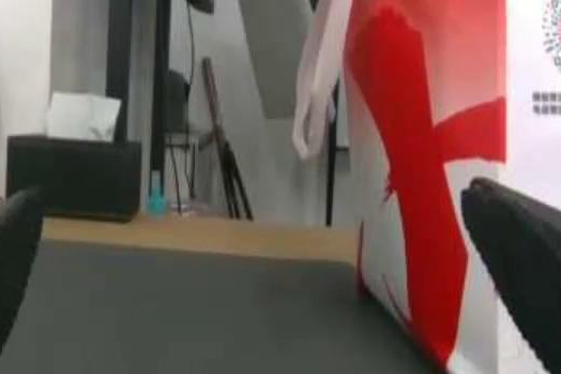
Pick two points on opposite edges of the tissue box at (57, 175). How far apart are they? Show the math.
Actual size ≈ 21.7 cm
Endpoints: (6, 172), (141, 182)
Apparent size = √((141 − 6)² + (182 − 172)²) = 135 px
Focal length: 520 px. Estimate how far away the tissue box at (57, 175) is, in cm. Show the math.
Depth = focal length × actual size / apparent size = 520 × 21.7 / 135 = 83.6 cm
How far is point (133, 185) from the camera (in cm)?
87.8
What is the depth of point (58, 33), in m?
0.986
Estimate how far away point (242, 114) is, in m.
3.454
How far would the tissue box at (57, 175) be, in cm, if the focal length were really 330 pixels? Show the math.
Depth = focal length × actual size / apparent size = 330 × 21.7 / 135 = 53.0 cm
